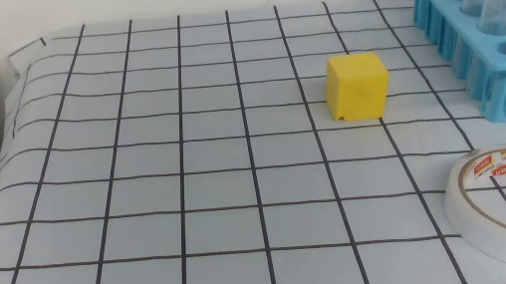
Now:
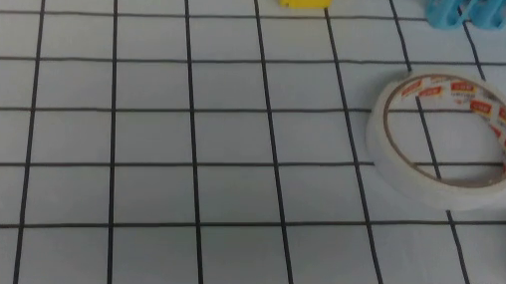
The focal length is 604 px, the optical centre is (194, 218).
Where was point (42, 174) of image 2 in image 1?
[114, 270]
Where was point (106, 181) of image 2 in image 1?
[178, 270]
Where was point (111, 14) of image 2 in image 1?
[177, 141]
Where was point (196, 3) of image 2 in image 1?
[255, 126]
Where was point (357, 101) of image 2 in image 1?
[428, 184]
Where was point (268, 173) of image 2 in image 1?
[347, 252]
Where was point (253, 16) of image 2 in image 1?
[310, 130]
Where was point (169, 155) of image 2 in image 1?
[241, 244]
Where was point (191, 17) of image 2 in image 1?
[252, 136]
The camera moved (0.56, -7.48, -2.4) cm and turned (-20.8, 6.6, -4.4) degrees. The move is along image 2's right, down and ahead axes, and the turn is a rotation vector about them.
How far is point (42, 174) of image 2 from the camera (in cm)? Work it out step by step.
In image 1: (114, 270)
Lens distortion: small
Without the rotation = (114, 270) rotated by (20.8, -6.6, 4.4) degrees = (41, 35)
Disparity in y = 35 - 174 = -139 px
Pixels from centre = 35 - 218 = -183 px
Depth = (focal length × move down - pixels from centre × move ahead) / disparity = (604 × (-7.48) - (-183) × (-2.4)) / (-139) = (-4517.92 - 439.2) / (-139) = -4957.12 / (-139) = 35.7 cm
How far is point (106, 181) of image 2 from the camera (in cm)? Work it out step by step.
In image 1: (178, 270)
Lens distortion: small
Without the rotation = (178, 270) rotated by (20.8, -6.6, 4.4) degrees = (110, 41)
Disparity in y = 41 - 181 = -140 px
Pixels from centre = 41 - 218 = -177 px
Depth = (focal length × move down - pixels from centre × move ahead) / disparity = (604 × (-7.48) - (-177) × (-2.4)) / (-140) = (-4517.92 - 424.8) / (-140) = -4942.72 / (-140) = 35.3 cm
